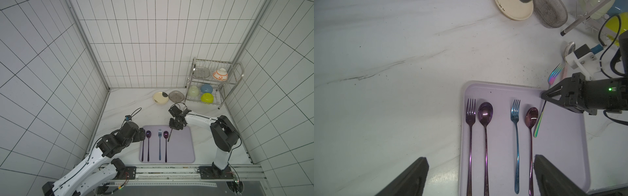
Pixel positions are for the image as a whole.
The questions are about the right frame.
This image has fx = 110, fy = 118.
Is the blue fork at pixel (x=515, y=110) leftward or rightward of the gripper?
Right
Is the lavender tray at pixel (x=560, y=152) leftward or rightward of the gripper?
Right
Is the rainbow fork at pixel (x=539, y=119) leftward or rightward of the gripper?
Right
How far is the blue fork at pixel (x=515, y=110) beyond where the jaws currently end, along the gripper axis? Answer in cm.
Approx. 18.9 cm
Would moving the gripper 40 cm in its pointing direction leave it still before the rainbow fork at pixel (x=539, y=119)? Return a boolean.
False
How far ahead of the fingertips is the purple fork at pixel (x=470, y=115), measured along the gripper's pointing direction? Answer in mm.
Approx. 152 mm
